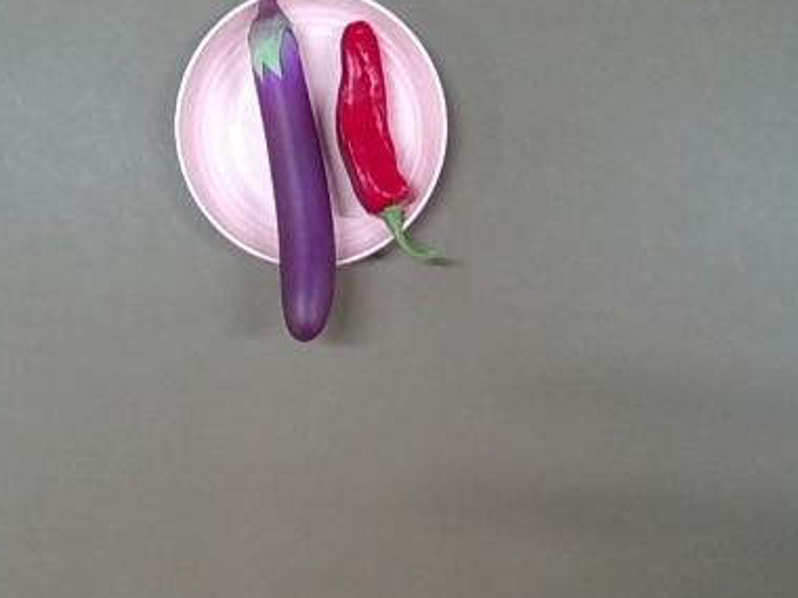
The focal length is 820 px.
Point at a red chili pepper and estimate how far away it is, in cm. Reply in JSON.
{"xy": [370, 114], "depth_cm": 57.6}
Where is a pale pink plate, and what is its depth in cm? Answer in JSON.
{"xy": [225, 141], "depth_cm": 61.4}
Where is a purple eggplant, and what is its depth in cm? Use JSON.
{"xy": [297, 171], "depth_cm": 56.6}
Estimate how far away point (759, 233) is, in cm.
62.0
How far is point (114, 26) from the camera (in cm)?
60.6
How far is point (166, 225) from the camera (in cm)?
63.2
